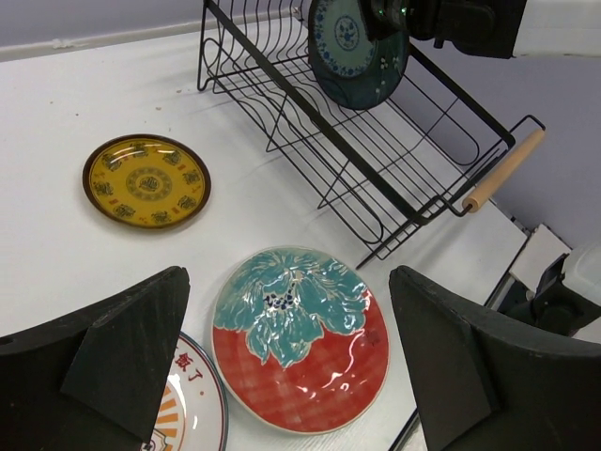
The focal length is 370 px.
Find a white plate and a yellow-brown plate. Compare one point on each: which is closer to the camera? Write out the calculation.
White plate: at (189, 425), depth ≈ 34.4 cm
Yellow-brown plate: at (145, 180), depth ≈ 46.9 cm
Comparison: 34.4 < 46.9
Answer: white plate
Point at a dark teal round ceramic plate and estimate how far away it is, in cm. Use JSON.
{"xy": [358, 70], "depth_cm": 65.0}
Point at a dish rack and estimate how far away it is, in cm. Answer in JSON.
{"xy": [395, 164], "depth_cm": 68.1}
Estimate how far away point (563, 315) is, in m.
0.450
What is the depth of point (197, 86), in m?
0.602
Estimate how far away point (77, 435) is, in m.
0.078
